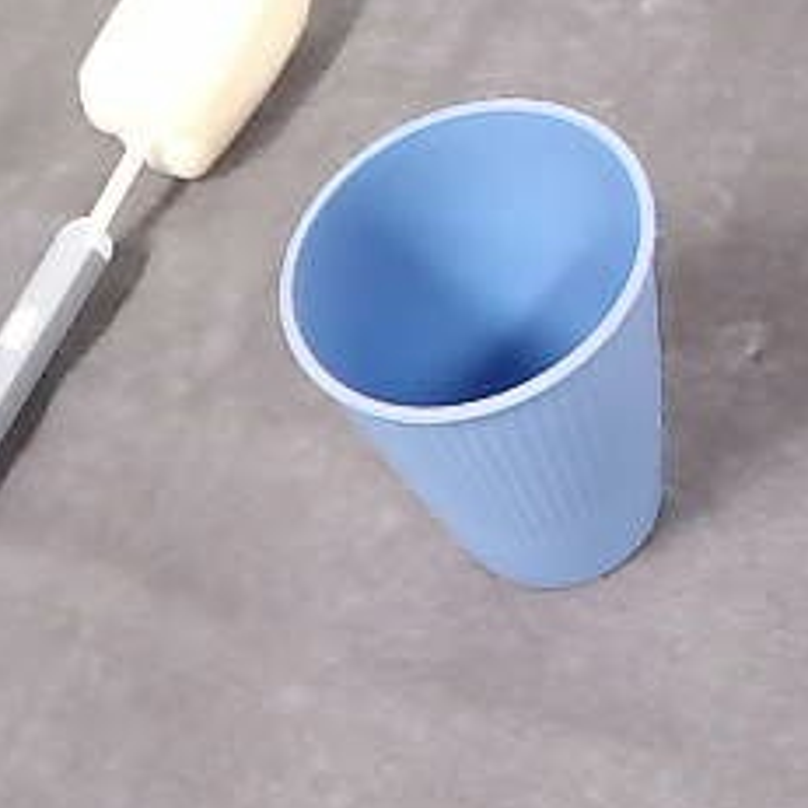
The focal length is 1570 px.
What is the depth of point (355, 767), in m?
0.413
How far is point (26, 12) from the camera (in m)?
0.592
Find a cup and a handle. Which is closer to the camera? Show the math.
Cup: at (466, 288), depth ≈ 39.5 cm
Handle: at (19, 358), depth ≈ 49.7 cm
Compare the depths: 39.5 < 49.7
Closer: cup
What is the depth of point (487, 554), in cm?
40.2
